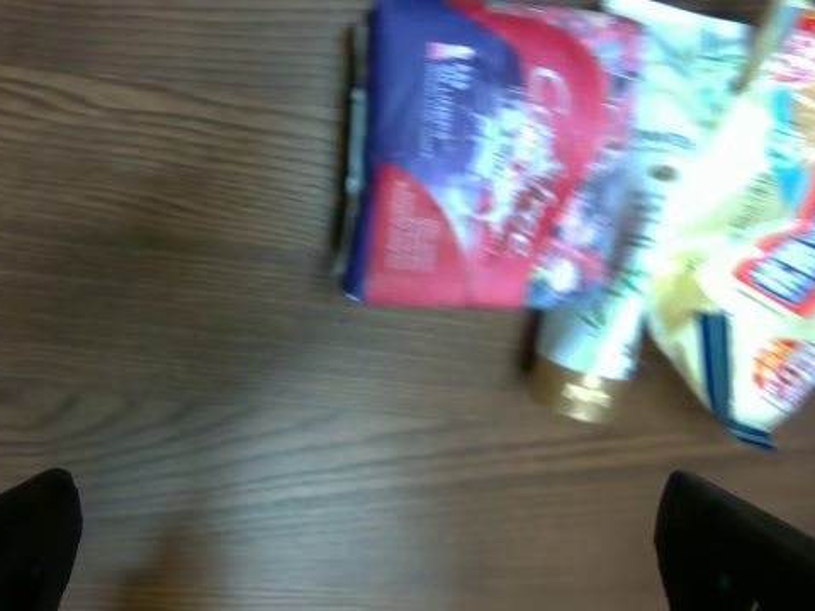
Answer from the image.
The TCP must translate sideways to align with the snack packet @ 773,272, by 0.224 m to the right.
Looking down the gripper's axis, the fingertips are behind the snack packet @ 773,272 by 0.203 m.
